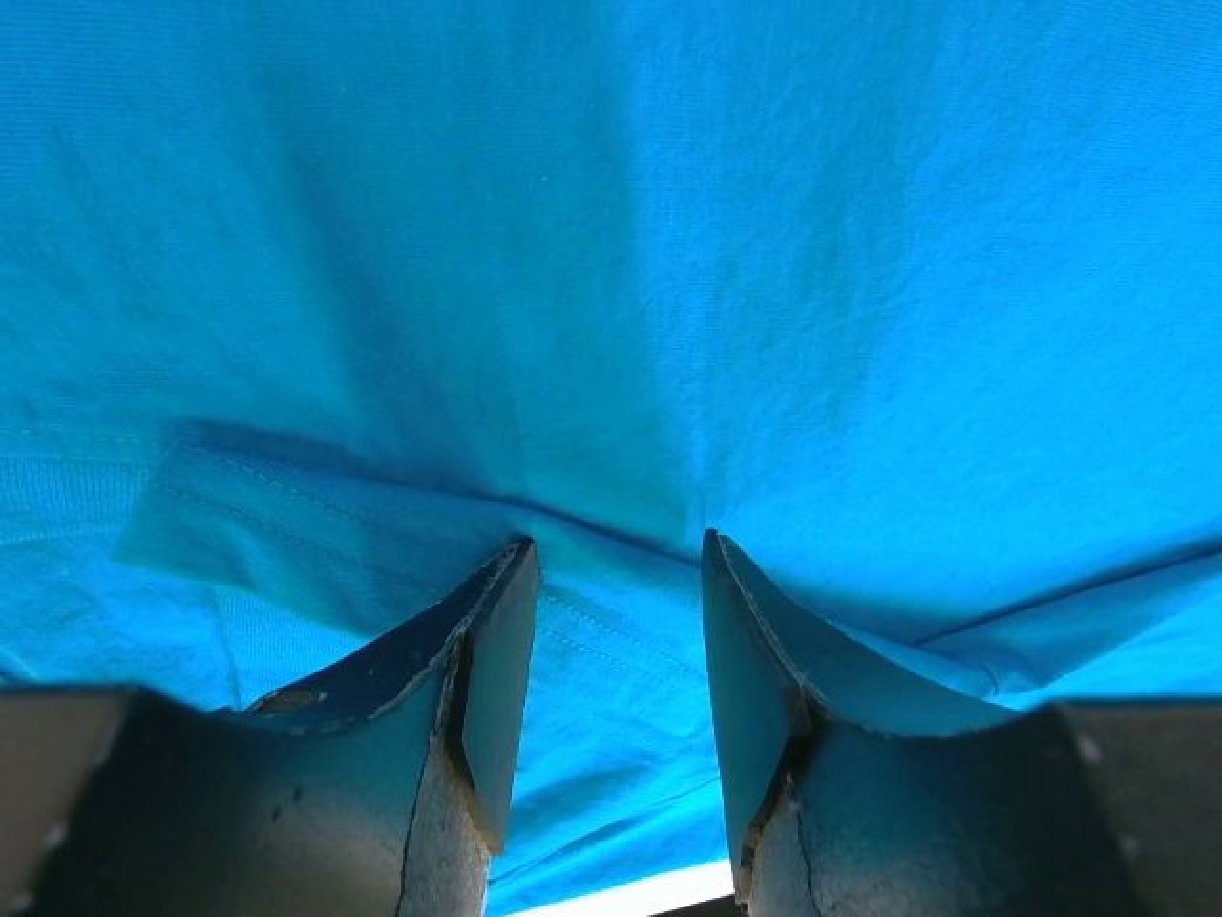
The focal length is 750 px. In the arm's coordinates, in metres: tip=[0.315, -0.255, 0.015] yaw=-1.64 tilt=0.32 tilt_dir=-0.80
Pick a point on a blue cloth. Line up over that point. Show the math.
Blue cloth: at (384, 287)
Spot straight below the gripper: (611, 548)
Error right in the image ≈ -0.033 m
Error up in the image ≈ 0.060 m
Image right, in the arm's axes = (cos(yaw), sin(yaw)) = (cos(-1.64), sin(-1.64)) = (-0.069, -0.998)
Image up, in the arm's axes = (-sin(yaw), cos(yaw)) = (0.998, -0.069)
Move = error right × image right + error up × image up = -0.033 × (-0.069, -0.998) + 0.060 × (0.998, -0.069) = (0.062, 0.029) m
Goal = tip + move = (0.315, -0.255) + (0.062, 0.029) = (0.377, -0.226) m
Distance to move = √(0.062² + 0.029²) = 0.068 m
Lined up before moving (within 0.02 m)? 0.068 ≥ 0.02, so no
